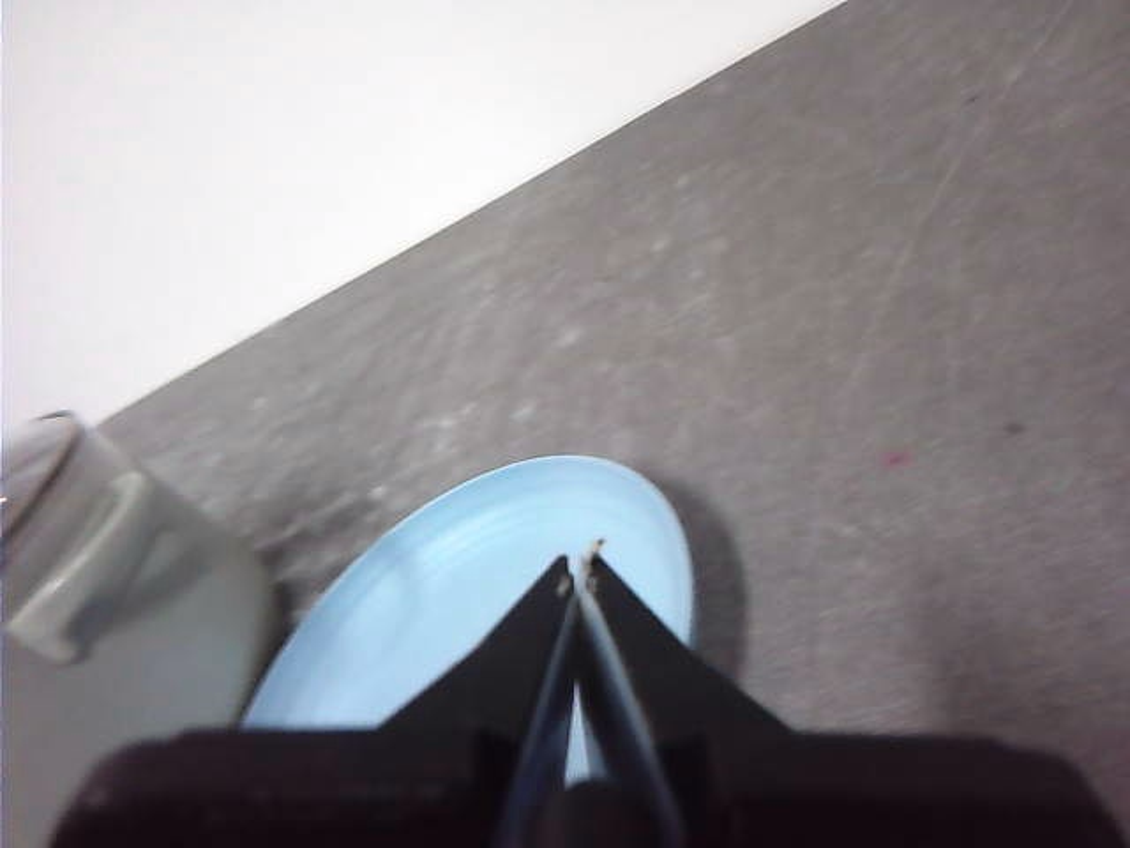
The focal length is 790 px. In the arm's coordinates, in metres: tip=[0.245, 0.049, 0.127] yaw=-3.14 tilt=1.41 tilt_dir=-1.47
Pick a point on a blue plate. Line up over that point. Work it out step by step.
Blue plate: pixel (459, 601)
Where the gripper would land: below the image
Offset right in the image ≈ -0.121 m
Offset up in the image ≈ 0.150 m
Image right, in the arm's axes = (cos(yaw), sin(yaw)) = (cos(-3.14), sin(-3.14)) = (-1.000, -0.002)
Image up, in the arm's axes = (-sin(yaw), cos(yaw)) = (0.002, -1.000)
Move = offset right * image right + offset up * image up = -0.121 * (-1.000, -0.002) + 0.150 * (0.002, -1.000) = (0.121, -0.150) m
New position = tip + move = (0.245, 0.049) + (0.121, -0.150) = (0.366, -0.101) m
Length of the move = sqrt(0.121^2 + (-0.150)^2) = 0.193 m
Already lined up (within 0.02 m)? 0.193 >= 0.02, so no
